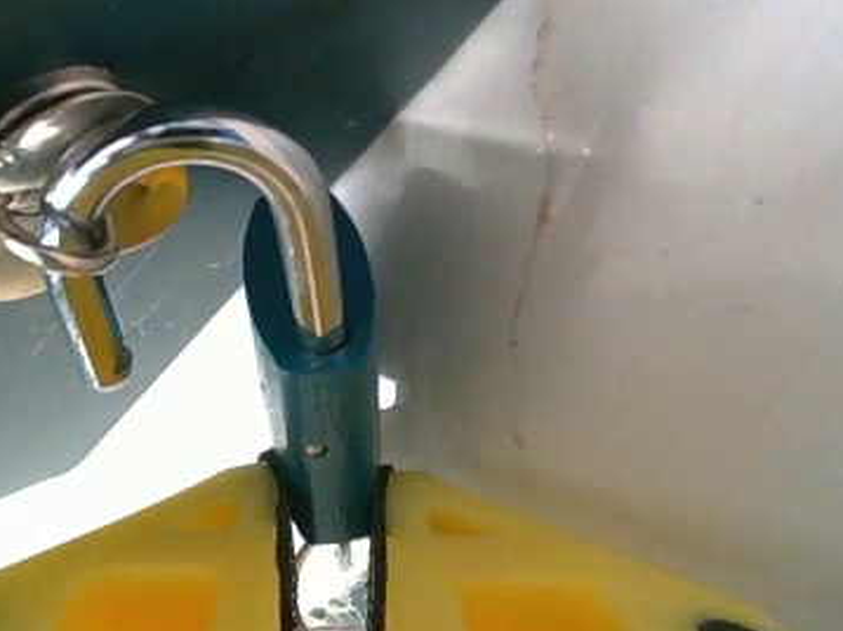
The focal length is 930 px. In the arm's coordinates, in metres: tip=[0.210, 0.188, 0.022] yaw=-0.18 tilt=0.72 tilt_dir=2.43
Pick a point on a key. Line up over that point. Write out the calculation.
Key: pixel (333, 592)
Spot straight below the gripper: (338, 517)
Error right in the picture ≈ 0.001 m
Error up in the picture ≈ -0.007 m
Picture right, in the arm's axes = (cos(yaw), sin(yaw)) = (cos(-0.18), sin(-0.18)) = (0.984, -0.179)
Picture up, in the arm's axes = (-sin(yaw), cos(yaw)) = (0.179, 0.984)
Move = error right × picture right + error up × picture up = 0.001 × (0.984, -0.179) + (-0.007) × (0.179, 0.984) = (0.000, -0.007) m
Target = tip + move = (0.210, 0.188) + (0.000, -0.007) = (0.210, 0.181) m
Distance to move = √(0.000² + (-0.007)²) = 0.007 m
Lined up before moving (within 0.02 m)? 0.007 < 0.02, so yes
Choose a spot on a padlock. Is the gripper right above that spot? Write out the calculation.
Padlock: pixel (312, 354)
Spot straight below the gripper: (338, 517)
Error right in the picture ≈ 0.009 m, after correcting for the viewing angle (in raw pixels, the point is left of the landing spot)
Error up in the picture ≈ 0.022 m
Picture right, in the arm's axes = (cos(yaw), sin(yaw)) = (cos(-0.18), sin(-0.18)) = (0.984, -0.179)
Picture up, in the arm's axes = (-sin(yaw), cos(yaw)) = (0.179, 0.984)
Move = error right × picture right + error up × picture up = 0.009 × (0.984, -0.179) + 0.022 × (0.179, 0.984) = (0.013, 0.020) m
Target = tip + move = (0.210, 0.188) + (0.013, 0.020) = (0.223, 0.208) m
Distance to move = √(0.013² + 0.020²) = 0.024 m
Lined up (within 0.02 m)? 0.024 ≥ 0.02, so no
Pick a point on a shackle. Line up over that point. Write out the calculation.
Shackle: pixel (215, 151)
Spot straight below the gripper: (338, 517)
Error right in the picture ≈ 0.010 m, after correcting for the viewing angle (in raw pixels, the point is left of the landing spot)
Error up in the picture ≈ 0.039 m
Picture right, in the arm's axes = (cos(yaw), sin(yaw)) = (cos(-0.18), sin(-0.18)) = (0.984, -0.179)
Picture up, in the arm's axes = (-sin(yaw), cos(yaw)) = (0.179, 0.984)
Move = error right × picture right + error up × picture up = 0.010 × (0.984, -0.179) + 0.039 × (0.179, 0.984) = (0.017, 0.037) m
Target = tip + move = (0.210, 0.188) + (0.017, 0.037) = (0.227, 0.225) m
Distance to move = √(0.017² + 0.037²) = 0.041 m
Lined up before moving (within 0.02 m)? 0.041 ≥ 0.02, so no
